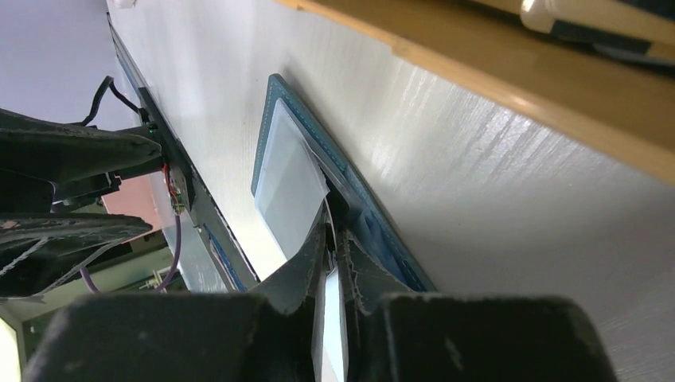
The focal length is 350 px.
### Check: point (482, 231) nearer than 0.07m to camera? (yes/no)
no

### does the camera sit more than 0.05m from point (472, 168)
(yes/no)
yes

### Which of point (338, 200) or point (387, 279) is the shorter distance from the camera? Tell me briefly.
Point (387, 279) is in front.

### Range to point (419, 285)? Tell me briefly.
I'd say 0.12m.

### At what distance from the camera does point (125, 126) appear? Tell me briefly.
Looks like 0.73m.

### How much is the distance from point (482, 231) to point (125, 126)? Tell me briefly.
My estimate is 0.82m.

